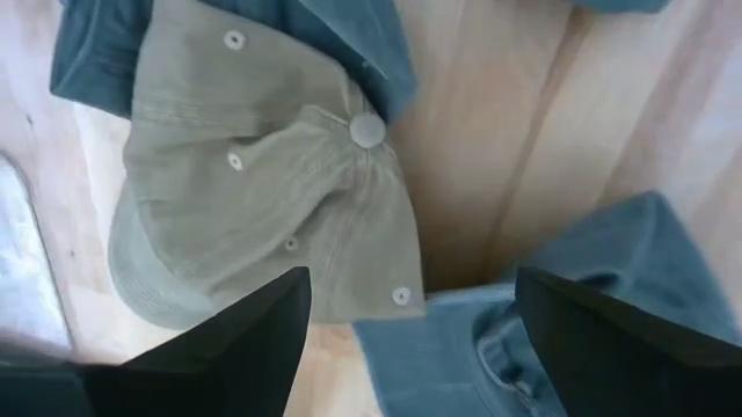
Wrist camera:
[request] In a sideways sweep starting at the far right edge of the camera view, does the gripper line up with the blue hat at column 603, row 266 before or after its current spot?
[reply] before
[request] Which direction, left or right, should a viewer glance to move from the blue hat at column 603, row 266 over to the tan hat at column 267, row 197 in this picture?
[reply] left
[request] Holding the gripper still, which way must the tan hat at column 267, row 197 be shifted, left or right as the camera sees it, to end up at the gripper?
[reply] right
